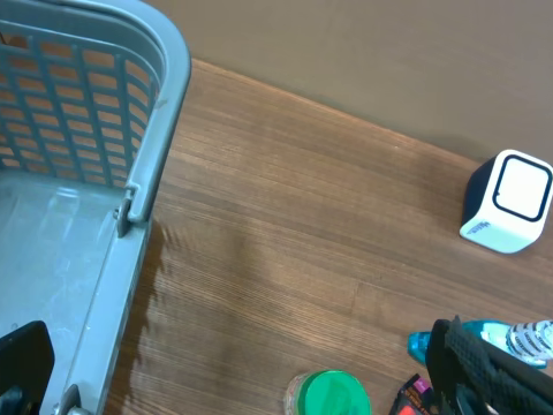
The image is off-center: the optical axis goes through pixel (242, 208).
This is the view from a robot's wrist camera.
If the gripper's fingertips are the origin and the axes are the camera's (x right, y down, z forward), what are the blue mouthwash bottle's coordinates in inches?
(10.0, 3.2, 8.8)
